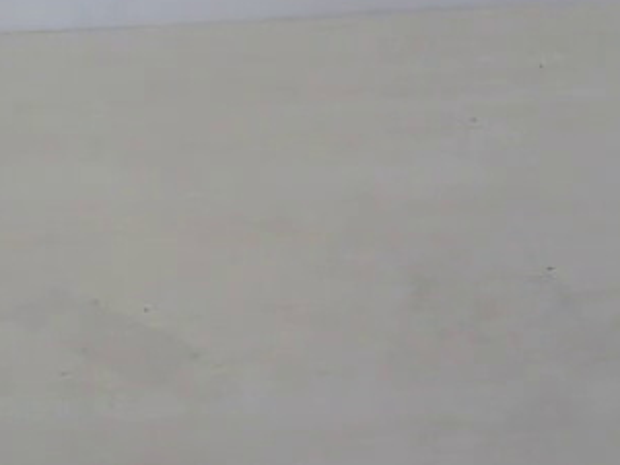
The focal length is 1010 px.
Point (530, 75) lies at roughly 66 centimetres from the camera.
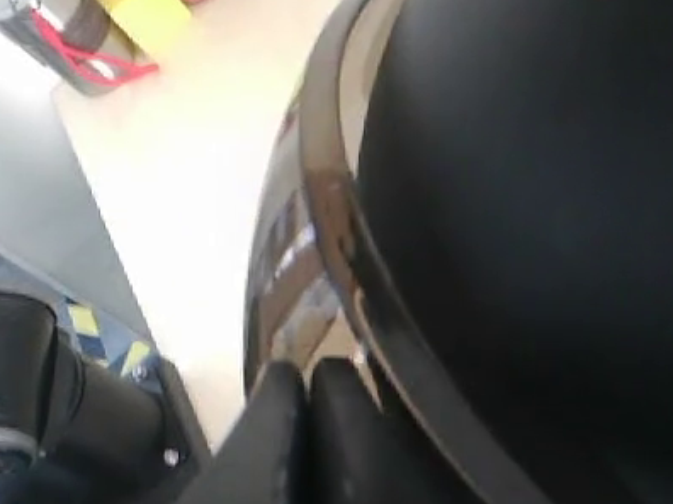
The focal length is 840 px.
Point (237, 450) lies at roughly 9 centimetres from the camera.
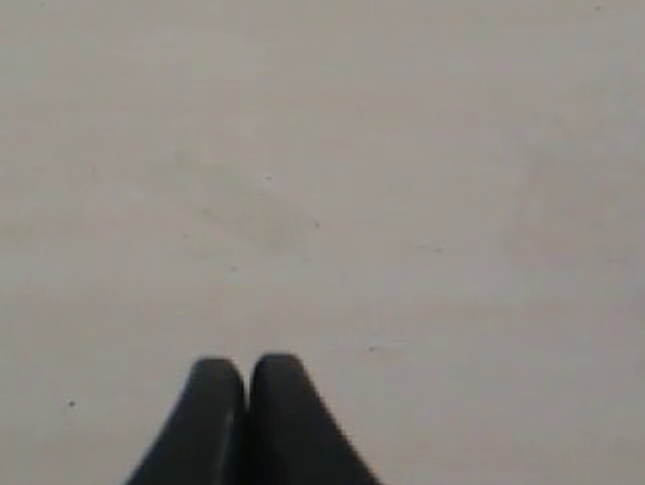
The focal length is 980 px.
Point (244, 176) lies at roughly 45 centimetres from the camera.
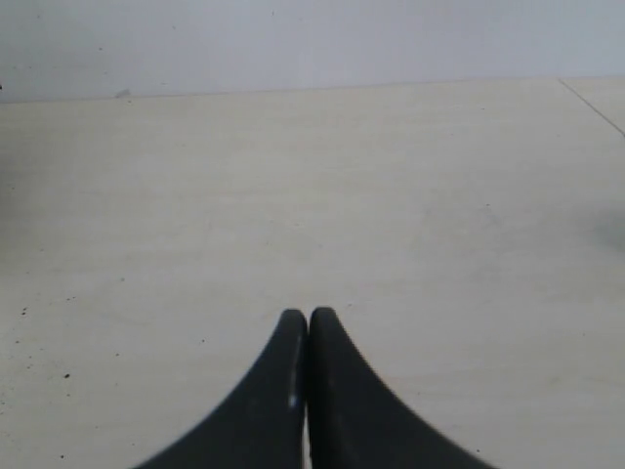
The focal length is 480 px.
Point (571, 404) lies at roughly 30 centimetres from the camera.
